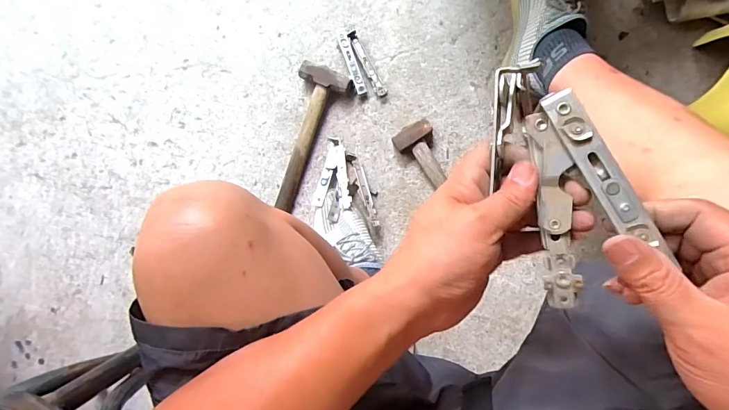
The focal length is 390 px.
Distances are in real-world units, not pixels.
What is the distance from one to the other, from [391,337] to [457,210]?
9.8 cm

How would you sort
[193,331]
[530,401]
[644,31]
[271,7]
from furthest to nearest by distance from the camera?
1. [271,7]
2. [644,31]
3. [530,401]
4. [193,331]

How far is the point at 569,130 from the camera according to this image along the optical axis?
25.5 cm

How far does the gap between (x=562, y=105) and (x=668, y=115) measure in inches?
11.57

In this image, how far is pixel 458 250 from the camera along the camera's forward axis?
251 millimetres

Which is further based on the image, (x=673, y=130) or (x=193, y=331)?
(x=673, y=130)

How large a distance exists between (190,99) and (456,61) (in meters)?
0.587

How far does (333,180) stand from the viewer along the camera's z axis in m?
0.784

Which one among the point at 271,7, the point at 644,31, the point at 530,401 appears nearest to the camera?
the point at 530,401

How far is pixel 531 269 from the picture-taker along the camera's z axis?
2.453ft

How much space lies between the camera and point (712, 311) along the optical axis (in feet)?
0.680

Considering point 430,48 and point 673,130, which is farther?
point 430,48

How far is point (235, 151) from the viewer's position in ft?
2.787

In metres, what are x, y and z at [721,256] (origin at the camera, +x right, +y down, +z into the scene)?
(0.203, 0.029, 0.220)

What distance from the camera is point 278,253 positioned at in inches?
12.93

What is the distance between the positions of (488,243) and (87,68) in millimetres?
1040

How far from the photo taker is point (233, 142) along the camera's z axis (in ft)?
2.784

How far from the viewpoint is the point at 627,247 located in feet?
0.755

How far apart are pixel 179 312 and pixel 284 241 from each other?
9.9 centimetres

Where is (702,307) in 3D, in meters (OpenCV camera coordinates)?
(0.184, 0.056, 0.210)

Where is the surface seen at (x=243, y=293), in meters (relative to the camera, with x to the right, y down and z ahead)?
(-0.097, 0.071, 0.308)

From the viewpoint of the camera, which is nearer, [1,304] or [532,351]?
[532,351]

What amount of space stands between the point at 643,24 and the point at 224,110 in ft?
2.826
